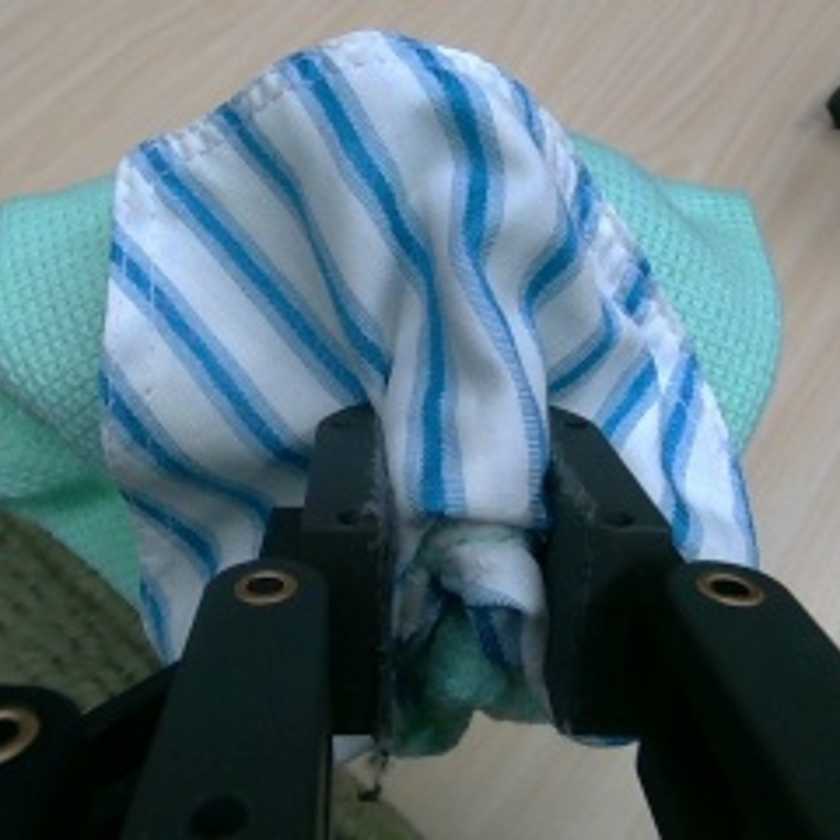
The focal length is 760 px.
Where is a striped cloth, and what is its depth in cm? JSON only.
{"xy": [376, 253], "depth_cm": 9.3}
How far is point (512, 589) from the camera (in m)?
0.086
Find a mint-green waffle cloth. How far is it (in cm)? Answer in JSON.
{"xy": [36, 369], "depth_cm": 11.1}
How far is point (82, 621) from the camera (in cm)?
27.6
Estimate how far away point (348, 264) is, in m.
0.094
